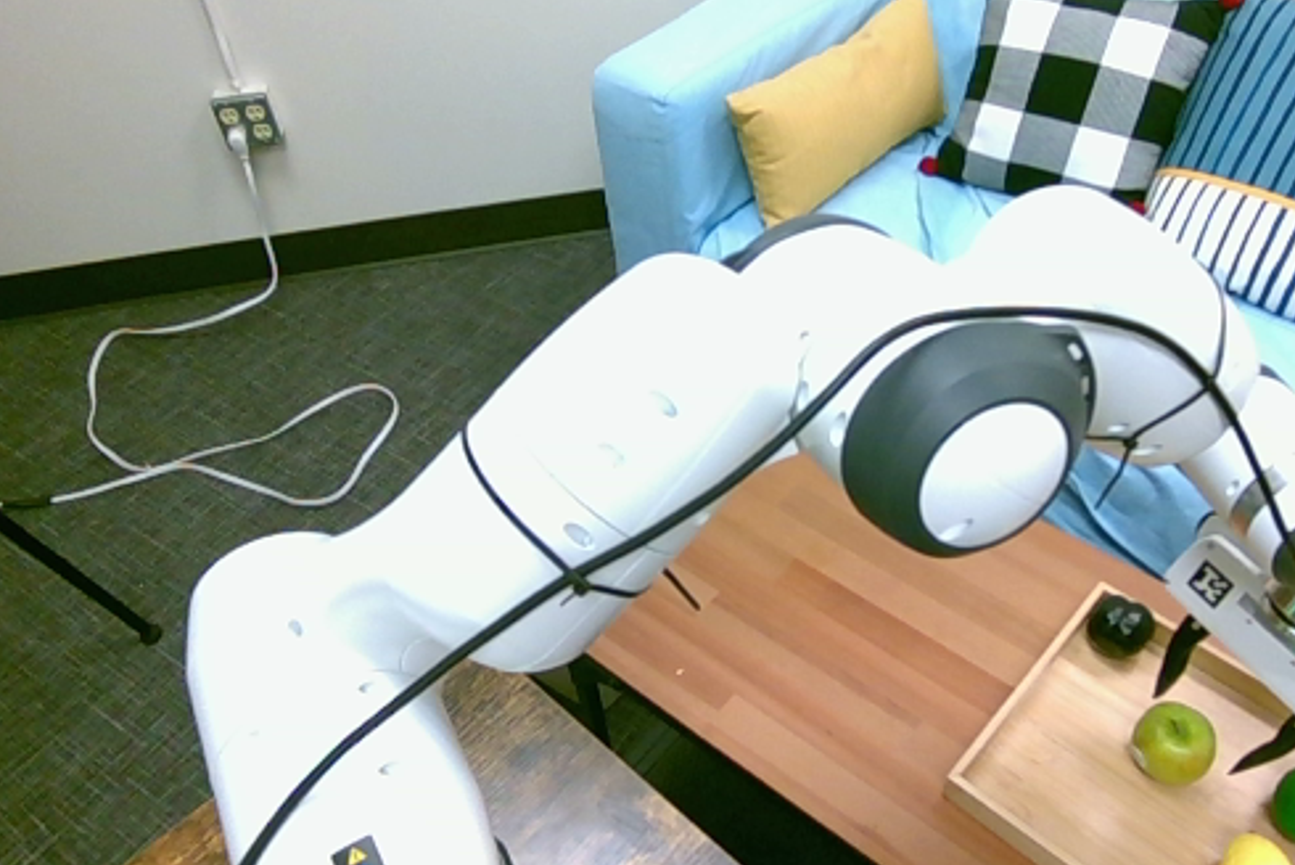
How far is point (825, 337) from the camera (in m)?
0.466
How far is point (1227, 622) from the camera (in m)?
0.854
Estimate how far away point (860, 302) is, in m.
0.464
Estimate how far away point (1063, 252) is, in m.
0.479
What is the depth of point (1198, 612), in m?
0.877
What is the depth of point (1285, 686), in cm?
81.9
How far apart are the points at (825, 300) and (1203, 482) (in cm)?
40.8
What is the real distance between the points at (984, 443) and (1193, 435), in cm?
18.6
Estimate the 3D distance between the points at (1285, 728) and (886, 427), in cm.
60.2
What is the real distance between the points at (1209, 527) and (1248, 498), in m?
0.180
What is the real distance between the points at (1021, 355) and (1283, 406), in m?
0.391
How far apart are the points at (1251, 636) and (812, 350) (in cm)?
56.4
